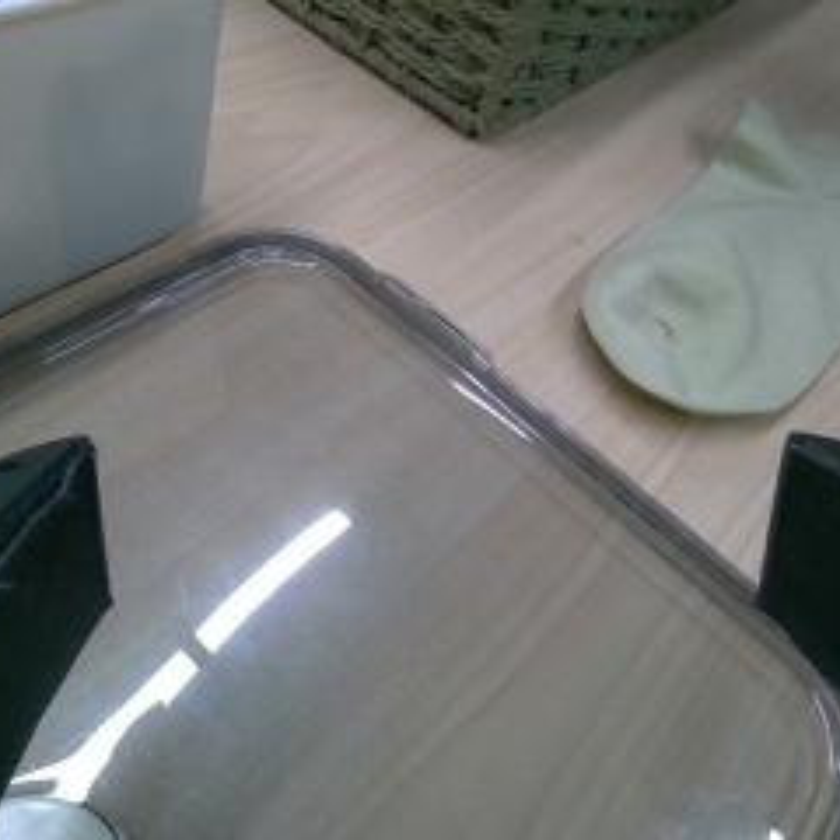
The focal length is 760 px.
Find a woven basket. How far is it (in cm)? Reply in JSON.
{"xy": [488, 61], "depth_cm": 24.9}
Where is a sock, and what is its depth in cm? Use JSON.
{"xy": [733, 288], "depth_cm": 24.2}
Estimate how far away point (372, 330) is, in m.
0.21
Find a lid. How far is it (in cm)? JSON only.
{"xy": [428, 645], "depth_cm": 15.7}
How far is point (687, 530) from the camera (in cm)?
18.4
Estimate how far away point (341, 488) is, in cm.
17.5
